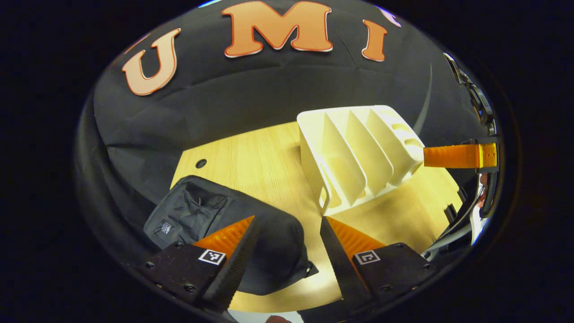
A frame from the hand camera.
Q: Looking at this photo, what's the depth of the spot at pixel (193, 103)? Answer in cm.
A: 31.5
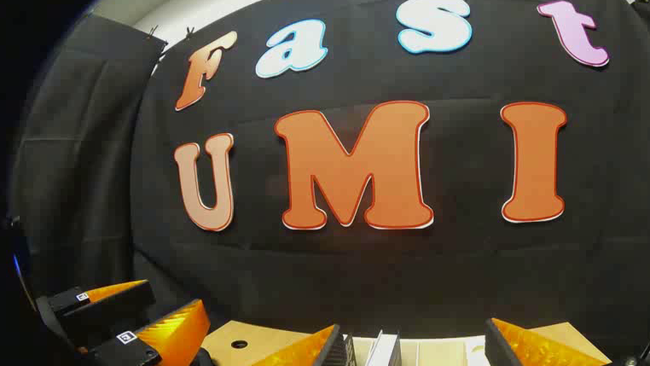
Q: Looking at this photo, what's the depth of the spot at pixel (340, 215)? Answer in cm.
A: 62.5
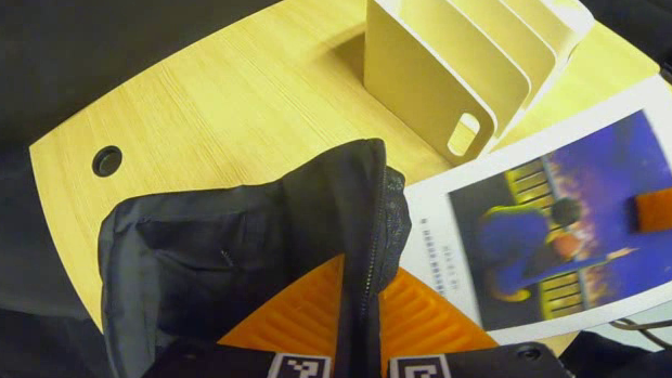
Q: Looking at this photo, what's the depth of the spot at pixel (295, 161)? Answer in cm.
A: 42.5
